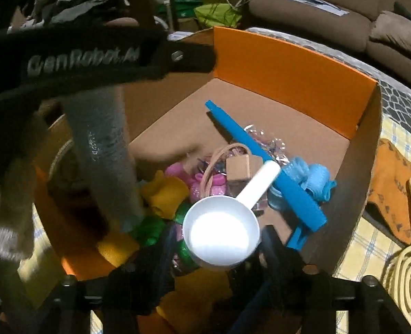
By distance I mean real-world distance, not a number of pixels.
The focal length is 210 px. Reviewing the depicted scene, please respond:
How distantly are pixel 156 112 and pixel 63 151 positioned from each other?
13.6cm

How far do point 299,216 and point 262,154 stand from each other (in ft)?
0.216

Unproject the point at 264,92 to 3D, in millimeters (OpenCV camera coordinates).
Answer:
(83, -108, 282)

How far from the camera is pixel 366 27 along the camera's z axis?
0.592 metres

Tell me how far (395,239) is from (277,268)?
0.199m

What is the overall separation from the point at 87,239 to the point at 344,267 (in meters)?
0.227

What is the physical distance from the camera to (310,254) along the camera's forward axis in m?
0.128

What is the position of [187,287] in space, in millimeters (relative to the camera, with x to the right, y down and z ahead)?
(-13, 76, 118)

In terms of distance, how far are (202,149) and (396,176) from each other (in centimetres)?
24.7

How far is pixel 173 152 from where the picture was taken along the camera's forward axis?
0.810ft

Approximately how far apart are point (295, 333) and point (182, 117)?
0.266 meters

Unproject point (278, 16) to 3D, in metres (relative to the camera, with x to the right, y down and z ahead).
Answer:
(0.322, -0.705, 0.759)

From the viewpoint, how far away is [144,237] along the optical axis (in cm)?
15.5

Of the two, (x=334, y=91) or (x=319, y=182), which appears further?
(x=334, y=91)

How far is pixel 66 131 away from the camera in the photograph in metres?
0.184

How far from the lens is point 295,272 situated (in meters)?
0.068

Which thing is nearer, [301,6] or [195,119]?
[195,119]

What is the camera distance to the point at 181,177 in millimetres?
191

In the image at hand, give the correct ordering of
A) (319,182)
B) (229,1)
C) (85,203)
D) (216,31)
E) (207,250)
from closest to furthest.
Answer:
1. (207,250)
2. (85,203)
3. (319,182)
4. (216,31)
5. (229,1)

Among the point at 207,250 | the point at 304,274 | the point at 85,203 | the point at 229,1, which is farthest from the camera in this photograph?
the point at 229,1

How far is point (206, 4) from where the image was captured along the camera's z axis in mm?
1047

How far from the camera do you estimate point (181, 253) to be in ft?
0.461

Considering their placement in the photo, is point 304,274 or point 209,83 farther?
point 209,83
